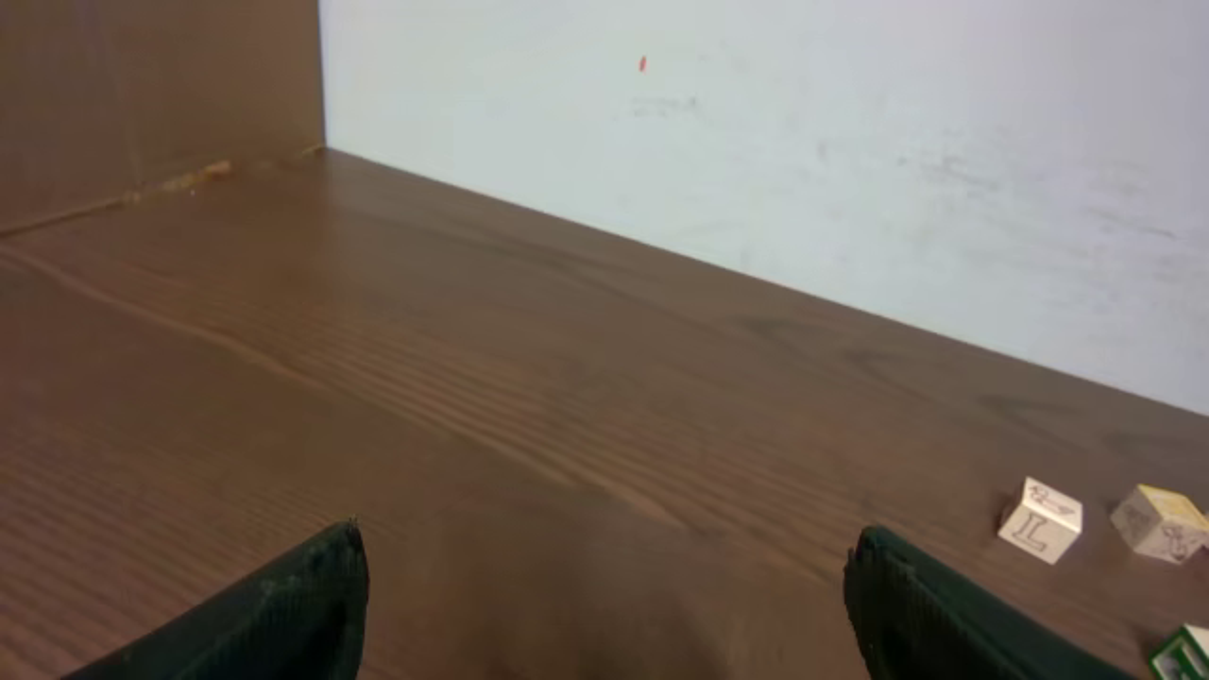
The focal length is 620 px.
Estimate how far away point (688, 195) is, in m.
0.59
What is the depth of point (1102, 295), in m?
0.52
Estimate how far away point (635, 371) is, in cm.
43.5
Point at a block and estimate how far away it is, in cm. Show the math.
Pixel: (1043, 516)
Endpoints: (1028, 550), (1058, 491)
Size in the image = √((1058 - 1028)² + (550 - 491)²) = 66 px
Actual size ≈ 3.8 cm
Depth = focal length × actual size / size in the image = 620 × 3.8 / 66 = 35.7 cm
